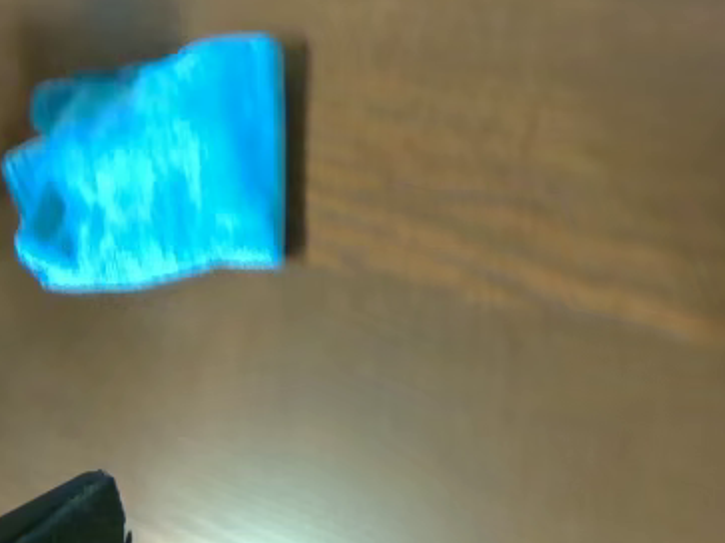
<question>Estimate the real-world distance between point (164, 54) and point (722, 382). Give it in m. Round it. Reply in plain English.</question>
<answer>Roughly 0.38 m in a straight line.</answer>
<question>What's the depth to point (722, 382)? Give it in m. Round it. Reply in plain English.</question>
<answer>0.29 m from the camera.</answer>
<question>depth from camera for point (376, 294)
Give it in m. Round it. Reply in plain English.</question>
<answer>Point (376, 294) sits about 0.35 m away.</answer>
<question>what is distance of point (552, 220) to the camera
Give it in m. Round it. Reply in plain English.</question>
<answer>Point (552, 220) sits about 0.34 m away.</answer>
